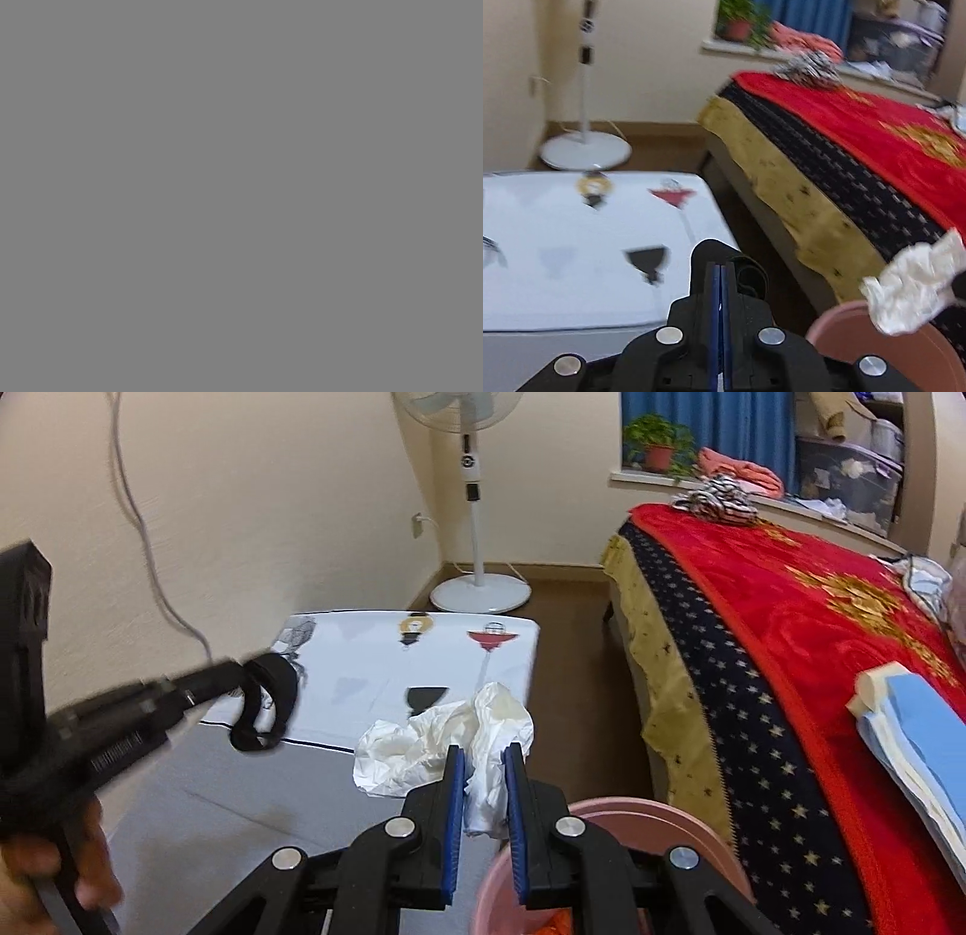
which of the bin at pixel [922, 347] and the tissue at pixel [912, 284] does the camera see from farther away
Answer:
the bin
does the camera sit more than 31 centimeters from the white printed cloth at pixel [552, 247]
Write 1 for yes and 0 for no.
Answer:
1
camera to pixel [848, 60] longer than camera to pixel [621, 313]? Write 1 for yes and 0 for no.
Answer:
1
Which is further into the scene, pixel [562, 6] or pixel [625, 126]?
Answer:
pixel [625, 126]
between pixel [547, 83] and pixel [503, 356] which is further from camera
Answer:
pixel [547, 83]
